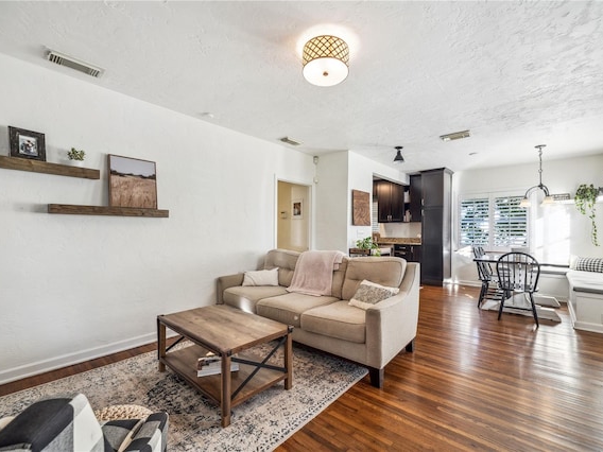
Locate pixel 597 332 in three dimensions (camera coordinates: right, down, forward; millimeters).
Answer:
(3680, 1328, 3347)

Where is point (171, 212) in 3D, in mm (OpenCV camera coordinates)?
(-1552, -158, 3436)

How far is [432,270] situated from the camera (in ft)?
20.7

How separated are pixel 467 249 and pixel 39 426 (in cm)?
729

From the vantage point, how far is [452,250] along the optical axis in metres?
6.54

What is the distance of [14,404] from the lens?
7.10 ft

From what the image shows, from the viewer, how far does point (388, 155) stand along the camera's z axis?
5182 millimetres

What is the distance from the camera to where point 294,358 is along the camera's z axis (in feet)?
9.16

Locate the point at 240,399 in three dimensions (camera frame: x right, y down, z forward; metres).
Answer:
(-0.40, 1.15, 1.88)

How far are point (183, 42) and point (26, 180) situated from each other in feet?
5.96

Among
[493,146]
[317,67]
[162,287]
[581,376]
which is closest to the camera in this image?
[317,67]

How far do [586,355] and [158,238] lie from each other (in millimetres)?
4743

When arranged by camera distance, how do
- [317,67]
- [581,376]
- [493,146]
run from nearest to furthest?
[317,67] < [581,376] < [493,146]

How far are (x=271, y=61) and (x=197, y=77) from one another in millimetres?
779

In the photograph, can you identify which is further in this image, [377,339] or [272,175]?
[272,175]

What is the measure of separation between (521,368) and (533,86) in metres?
2.66

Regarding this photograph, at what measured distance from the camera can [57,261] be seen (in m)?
2.66

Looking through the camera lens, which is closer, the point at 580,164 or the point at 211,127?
the point at 211,127

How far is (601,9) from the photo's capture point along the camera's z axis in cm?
167

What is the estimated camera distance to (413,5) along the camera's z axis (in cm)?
172

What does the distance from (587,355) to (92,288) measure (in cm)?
502

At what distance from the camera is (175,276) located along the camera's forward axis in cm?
347
